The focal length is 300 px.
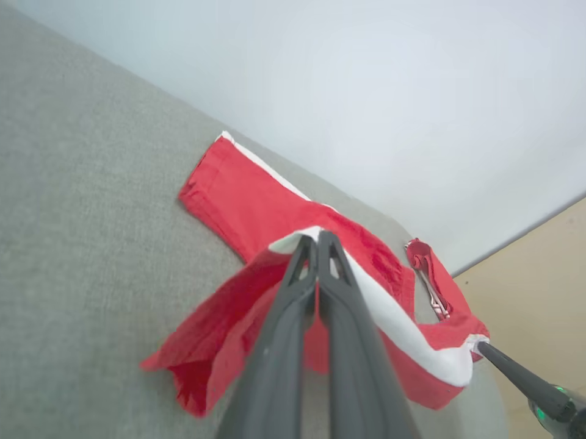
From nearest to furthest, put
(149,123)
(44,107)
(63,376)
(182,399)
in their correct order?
1. (63,376)
2. (182,399)
3. (44,107)
4. (149,123)

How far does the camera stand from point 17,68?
254 mm

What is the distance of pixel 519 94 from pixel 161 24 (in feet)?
2.551

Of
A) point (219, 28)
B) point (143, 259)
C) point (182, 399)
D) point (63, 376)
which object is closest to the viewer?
point (63, 376)

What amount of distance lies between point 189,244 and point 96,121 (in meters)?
0.143

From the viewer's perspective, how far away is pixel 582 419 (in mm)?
221

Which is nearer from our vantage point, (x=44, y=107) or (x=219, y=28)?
(x=44, y=107)

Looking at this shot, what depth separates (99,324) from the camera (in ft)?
0.572

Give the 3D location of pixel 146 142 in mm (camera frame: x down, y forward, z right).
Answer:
(-76, 304, -145)

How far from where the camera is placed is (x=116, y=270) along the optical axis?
20.0cm

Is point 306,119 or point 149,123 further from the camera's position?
point 306,119

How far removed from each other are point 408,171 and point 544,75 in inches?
14.73

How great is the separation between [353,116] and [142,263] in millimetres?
567

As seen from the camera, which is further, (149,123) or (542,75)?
(542,75)

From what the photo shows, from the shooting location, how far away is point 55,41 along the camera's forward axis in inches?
12.62

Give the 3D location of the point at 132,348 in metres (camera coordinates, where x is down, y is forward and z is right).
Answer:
(0.078, 0.179, -0.096)

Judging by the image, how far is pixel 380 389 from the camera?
54mm

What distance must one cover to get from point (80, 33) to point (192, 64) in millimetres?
161

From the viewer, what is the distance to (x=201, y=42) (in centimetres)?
50.6

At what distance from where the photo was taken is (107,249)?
0.204m

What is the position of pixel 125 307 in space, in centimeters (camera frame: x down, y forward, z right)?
(5.6, 18.9, -10.6)

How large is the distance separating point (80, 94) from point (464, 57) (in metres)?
0.675

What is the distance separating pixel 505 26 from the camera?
562mm
